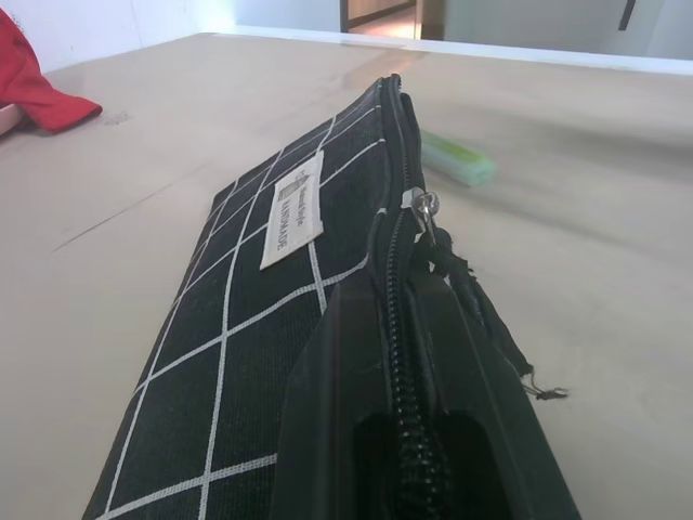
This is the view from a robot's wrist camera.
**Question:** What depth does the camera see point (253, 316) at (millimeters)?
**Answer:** ~141 mm

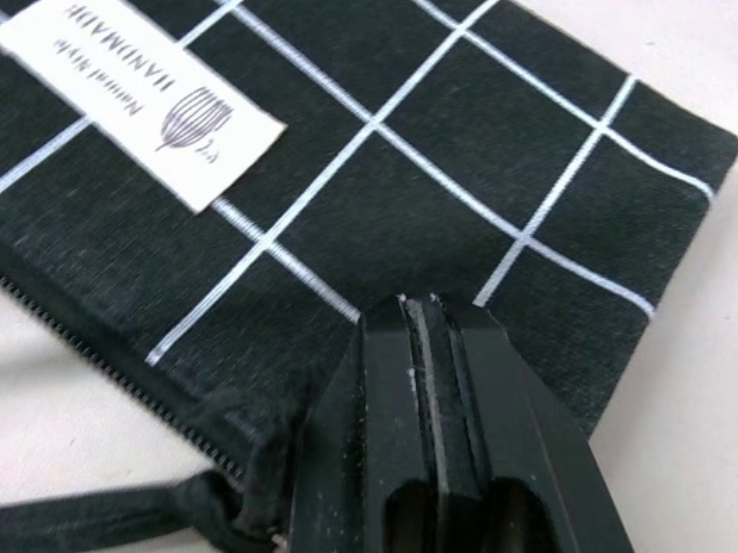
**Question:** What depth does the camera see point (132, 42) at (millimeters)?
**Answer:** ~118 mm

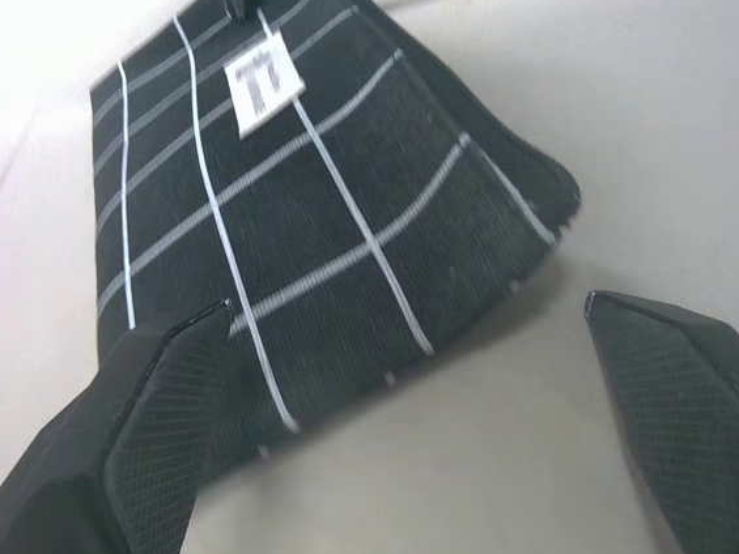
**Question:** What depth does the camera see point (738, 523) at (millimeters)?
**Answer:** ~60 mm

